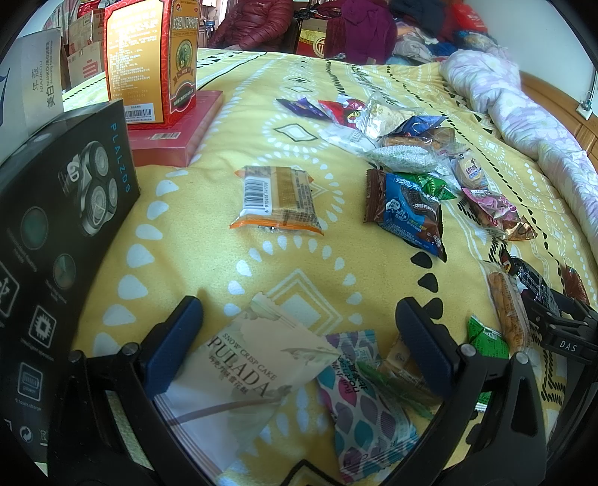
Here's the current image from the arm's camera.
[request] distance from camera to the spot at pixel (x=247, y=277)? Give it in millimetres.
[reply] 113
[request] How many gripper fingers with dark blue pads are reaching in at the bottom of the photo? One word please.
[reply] Two
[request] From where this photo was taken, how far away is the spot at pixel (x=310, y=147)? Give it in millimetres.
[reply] 210
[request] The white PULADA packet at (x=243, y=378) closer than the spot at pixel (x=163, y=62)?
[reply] Yes
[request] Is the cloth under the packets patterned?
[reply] Yes, the cloth has a printed pattern on it.
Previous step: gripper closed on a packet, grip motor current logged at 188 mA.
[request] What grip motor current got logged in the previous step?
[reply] 188 mA
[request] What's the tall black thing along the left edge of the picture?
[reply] A black printed box
